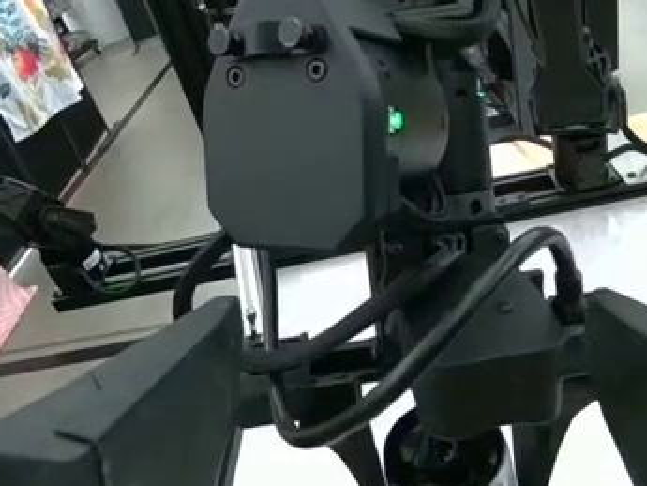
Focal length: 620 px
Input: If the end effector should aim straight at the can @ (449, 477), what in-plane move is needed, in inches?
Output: 1.1 in to the right and 4.9 in down.
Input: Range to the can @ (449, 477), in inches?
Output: It's about 9.8 in away.
